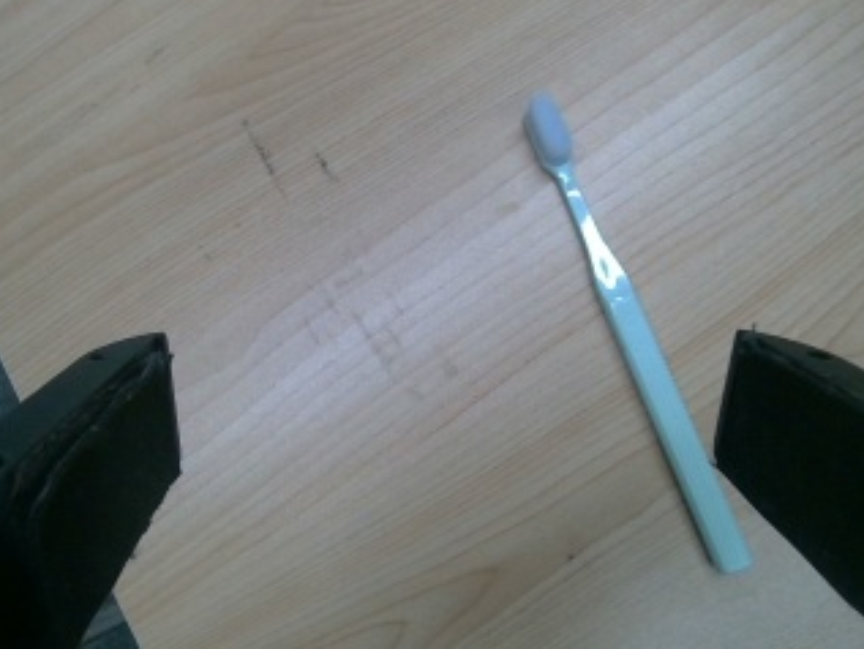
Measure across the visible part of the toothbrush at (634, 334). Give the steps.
Actual size ≈ 18.4 cm
Endpoints: (534, 99), (736, 571)
Apparent size = √((736 − 534)² + (571 − 99)²) = 513 px
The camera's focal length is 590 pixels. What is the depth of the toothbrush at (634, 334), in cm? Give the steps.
Depth = focal length × actual size ÷ apparent size = 590 × 18.4 ÷ 513 = 21.2 cm
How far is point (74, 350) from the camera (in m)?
0.258
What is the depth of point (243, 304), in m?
0.249
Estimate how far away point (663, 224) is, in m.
0.226
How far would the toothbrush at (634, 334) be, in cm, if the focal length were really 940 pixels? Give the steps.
Depth = focal length × actual size ÷ apparent size = 940 × 18.4 ÷ 513 = 33.7 cm
